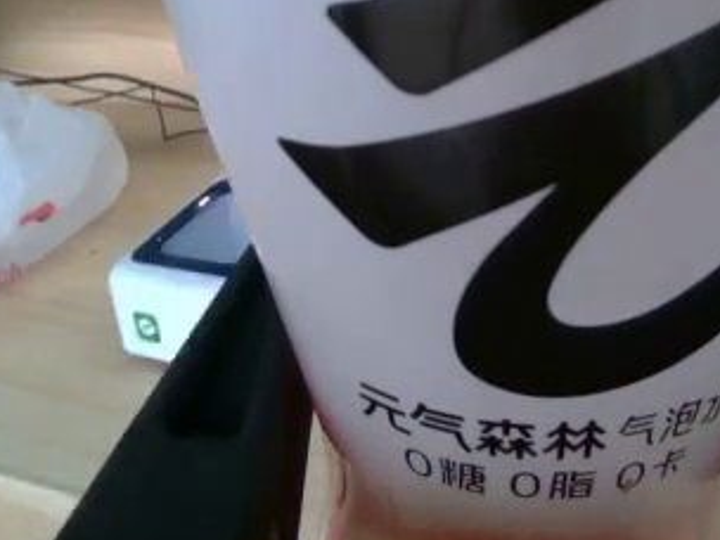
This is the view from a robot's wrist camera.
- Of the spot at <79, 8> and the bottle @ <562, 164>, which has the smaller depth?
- the bottle @ <562, 164>
